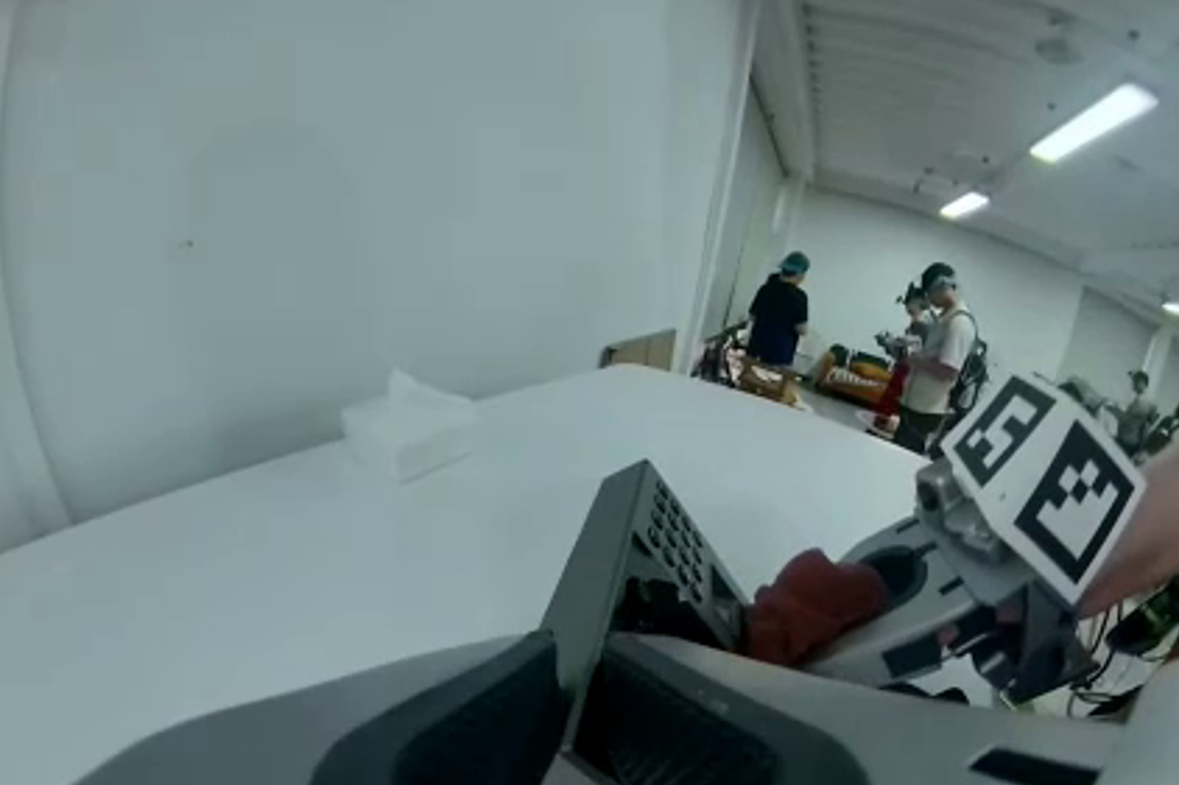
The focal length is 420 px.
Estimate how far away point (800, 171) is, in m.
3.874
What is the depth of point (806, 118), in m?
2.660
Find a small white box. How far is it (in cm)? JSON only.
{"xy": [406, 434], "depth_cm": 35.1}
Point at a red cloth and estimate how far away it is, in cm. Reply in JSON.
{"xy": [822, 599], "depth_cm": 19.1}
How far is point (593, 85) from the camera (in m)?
0.680
